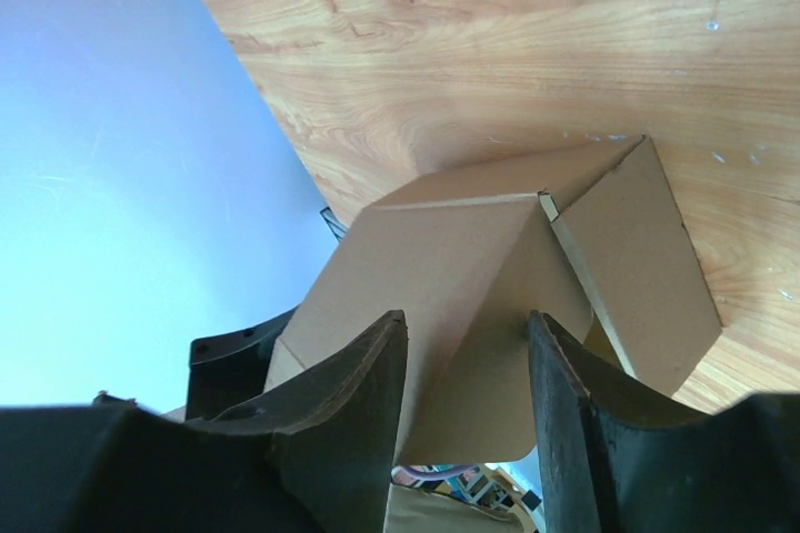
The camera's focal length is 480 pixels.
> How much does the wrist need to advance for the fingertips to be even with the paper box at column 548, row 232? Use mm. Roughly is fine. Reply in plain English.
26mm ahead.
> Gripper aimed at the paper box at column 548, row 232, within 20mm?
Nope
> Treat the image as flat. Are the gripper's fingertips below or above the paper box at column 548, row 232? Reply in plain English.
In the image, the gripper's fingertips are below the paper box at column 548, row 232.
